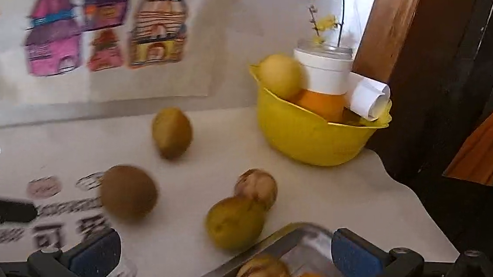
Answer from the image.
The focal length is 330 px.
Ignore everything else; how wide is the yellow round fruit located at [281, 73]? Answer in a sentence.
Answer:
The breadth of the yellow round fruit located at [281, 73] is about 2.3 inches.
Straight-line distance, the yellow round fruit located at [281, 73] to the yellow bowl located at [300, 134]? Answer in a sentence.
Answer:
The 3D distance between the yellow round fruit located at [281, 73] and the yellow bowl located at [300, 134] comes to 3.1 inches.
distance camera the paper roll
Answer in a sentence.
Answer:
The paper roll has a depth from the camera of 16.5 inches.
